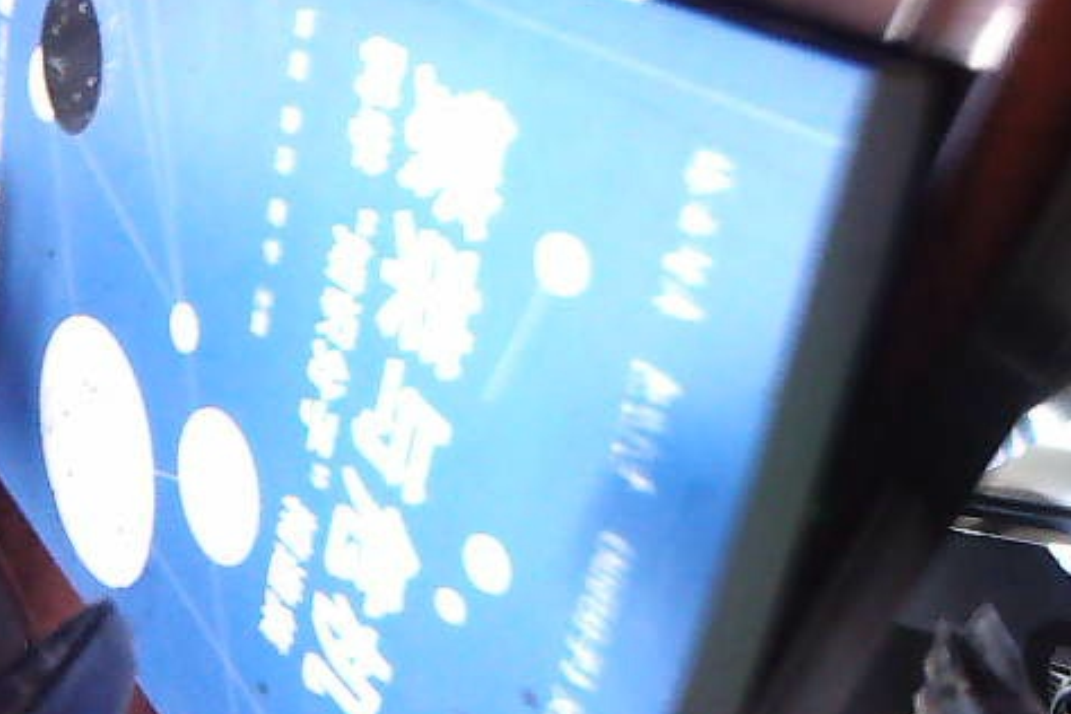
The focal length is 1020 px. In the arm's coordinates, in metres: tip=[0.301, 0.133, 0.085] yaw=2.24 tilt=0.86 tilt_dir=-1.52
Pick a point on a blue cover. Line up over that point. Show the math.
Blue cover: at (385, 333)
Where the gripper would land: (714, 553)
Gap right in the image: about -0.059 m
Gap up in the image: about 0.017 m
Image right, in the arm's axes = (cos(yaw), sin(yaw)) = (cos(2.24), sin(2.24)) = (-0.620, 0.784)
Image up, in the arm's axes = (-sin(yaw), cos(yaw)) = (-0.784, -0.620)
Move = gap right * image right + gap up * image up = -0.059 * (-0.620, 0.784) + 0.017 * (-0.784, -0.620) = (0.023, -0.057) m
Goal = tip + move = (0.301, 0.133) + (0.023, -0.057) = (0.324, 0.076) m
Distance to move = sqrt(0.023^2 + (-0.057)^2) = 0.061 m
Lined up before moving (within 0.02 m)? 0.061 >= 0.02, so no
